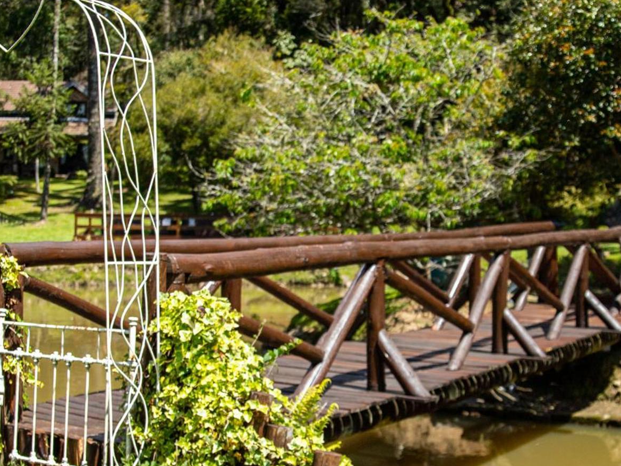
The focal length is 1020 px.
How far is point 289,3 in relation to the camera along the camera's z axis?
118 ft

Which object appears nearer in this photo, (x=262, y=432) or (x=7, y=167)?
(x=262, y=432)

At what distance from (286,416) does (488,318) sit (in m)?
7.34

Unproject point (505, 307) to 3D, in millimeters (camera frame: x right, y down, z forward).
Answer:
(1756, 670, 9143)

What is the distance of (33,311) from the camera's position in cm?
1981

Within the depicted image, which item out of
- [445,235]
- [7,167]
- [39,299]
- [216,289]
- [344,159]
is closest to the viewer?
[216,289]

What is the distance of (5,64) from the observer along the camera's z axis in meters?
41.3

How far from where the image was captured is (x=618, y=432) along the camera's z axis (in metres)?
11.5

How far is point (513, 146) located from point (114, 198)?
1822cm

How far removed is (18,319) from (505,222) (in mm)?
13259

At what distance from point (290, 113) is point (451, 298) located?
6.39m

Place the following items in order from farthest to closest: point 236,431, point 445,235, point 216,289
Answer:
point 445,235
point 216,289
point 236,431

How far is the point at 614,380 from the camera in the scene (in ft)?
40.6

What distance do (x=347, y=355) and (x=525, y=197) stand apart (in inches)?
318

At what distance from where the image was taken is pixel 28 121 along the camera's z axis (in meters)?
37.8

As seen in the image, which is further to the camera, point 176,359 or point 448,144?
point 448,144

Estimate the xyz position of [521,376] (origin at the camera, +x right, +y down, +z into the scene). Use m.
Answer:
(1.89, 1.29, 9.06)

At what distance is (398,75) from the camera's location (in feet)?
49.0

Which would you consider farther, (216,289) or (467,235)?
(467,235)

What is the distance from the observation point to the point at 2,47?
598cm

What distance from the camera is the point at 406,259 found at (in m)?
7.68

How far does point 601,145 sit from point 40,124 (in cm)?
2404

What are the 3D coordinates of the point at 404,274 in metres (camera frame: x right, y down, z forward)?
(0.91, 0.41, 9.89)
